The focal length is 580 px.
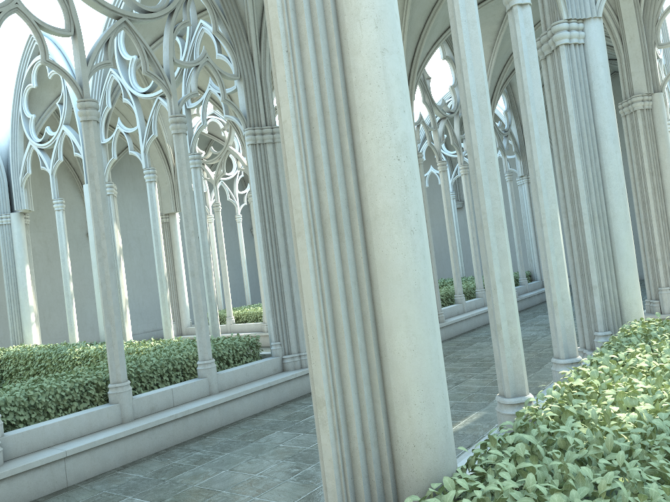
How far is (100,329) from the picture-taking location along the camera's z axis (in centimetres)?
1146

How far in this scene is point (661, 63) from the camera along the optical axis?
12.5 m

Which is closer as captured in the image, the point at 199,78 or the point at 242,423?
the point at 242,423

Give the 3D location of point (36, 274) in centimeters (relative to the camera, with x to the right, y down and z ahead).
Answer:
(-952, 76, 1854)

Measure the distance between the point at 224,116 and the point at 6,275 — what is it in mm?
7937

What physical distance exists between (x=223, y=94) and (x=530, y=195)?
521 inches

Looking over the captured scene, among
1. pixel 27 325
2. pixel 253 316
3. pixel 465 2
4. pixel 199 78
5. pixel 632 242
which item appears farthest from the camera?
pixel 253 316

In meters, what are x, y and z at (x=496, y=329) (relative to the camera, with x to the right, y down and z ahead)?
(1.07, 0.52, 3.86)

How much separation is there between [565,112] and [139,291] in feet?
60.2

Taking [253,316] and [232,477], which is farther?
[253,316]

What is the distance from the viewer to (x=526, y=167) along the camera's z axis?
19.0m

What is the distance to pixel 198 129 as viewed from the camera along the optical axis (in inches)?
387

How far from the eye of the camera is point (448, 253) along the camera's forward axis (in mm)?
26053

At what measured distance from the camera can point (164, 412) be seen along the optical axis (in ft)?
22.3

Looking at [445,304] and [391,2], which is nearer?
[391,2]

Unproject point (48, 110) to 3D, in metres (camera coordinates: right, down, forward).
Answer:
(-6.96, -3.41, 14.09)

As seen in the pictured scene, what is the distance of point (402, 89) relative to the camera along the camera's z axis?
238cm

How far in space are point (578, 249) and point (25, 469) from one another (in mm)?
5877

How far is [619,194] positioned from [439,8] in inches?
301

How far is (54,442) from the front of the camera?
5887 millimetres

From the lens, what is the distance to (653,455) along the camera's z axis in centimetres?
223

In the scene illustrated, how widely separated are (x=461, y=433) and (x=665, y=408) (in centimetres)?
309

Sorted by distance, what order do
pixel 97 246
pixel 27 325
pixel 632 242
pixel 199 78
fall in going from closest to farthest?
pixel 632 242, pixel 97 246, pixel 27 325, pixel 199 78
